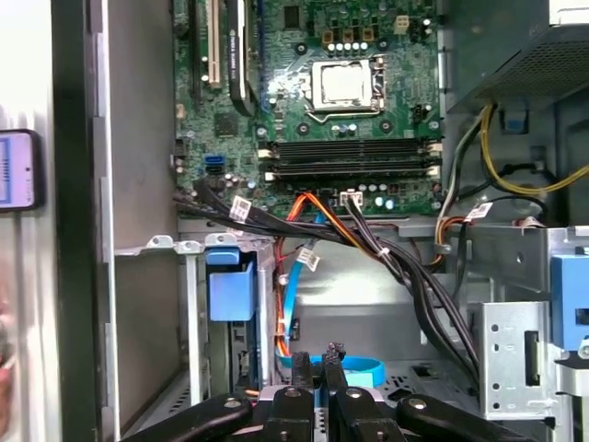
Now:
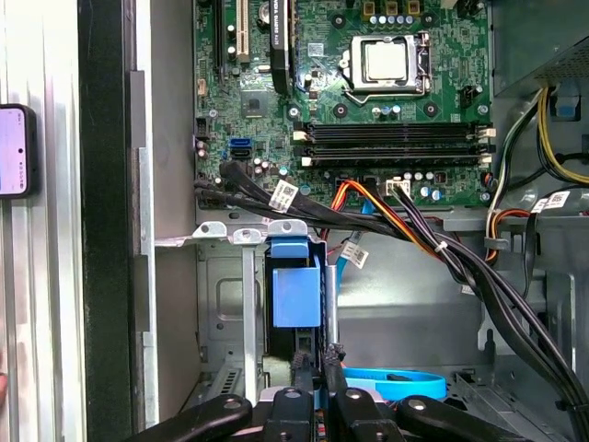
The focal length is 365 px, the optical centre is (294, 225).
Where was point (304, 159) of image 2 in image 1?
[267, 174]
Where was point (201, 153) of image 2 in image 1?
[179, 170]
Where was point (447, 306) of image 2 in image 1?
[405, 305]
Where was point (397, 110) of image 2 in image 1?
[353, 127]
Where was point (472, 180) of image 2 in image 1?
[425, 190]
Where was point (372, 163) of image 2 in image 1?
[330, 177]
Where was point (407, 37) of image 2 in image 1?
[362, 61]
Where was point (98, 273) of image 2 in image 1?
[69, 276]
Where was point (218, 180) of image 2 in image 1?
[194, 193]
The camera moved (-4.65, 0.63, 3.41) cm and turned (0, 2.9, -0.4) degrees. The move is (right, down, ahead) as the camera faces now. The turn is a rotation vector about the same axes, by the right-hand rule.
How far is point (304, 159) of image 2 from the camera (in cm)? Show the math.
In image 1: (267, 174)
Lens distortion: small
Corrected for the turn = (267, 174) rotated by (0, -2.9, 0.4) degrees = (249, 173)
Shift in x = 249 - 304 = -55 px
Pixels from centre = 249 - 294 = -45 px
Depth = (focal length * move right - pixels from centre * move ahead) / shift = (365 * (-4.65) - (-45) * 3.41) / (-55) = (-1697.25 - (-153.45)) / (-55) = -1543.8 / (-55) = 28.1 cm
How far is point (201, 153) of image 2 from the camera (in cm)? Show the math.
In image 1: (179, 170)
Lens distortion: small
Corrected for the turn = (179, 170) rotated by (0, -2.9, 0.4) degrees = (159, 168)
Shift in x = 159 - 201 = -42 px
Pixels from centre = 159 - 294 = -135 px
Depth = (focal length * move right - pixels from centre * move ahead) / shift = (365 * (-4.65) - (-135) * 3.41) / (-42) = (-1697.25 - (-460.35)) / (-42) = -1236.9 / (-42) = 29.5 cm
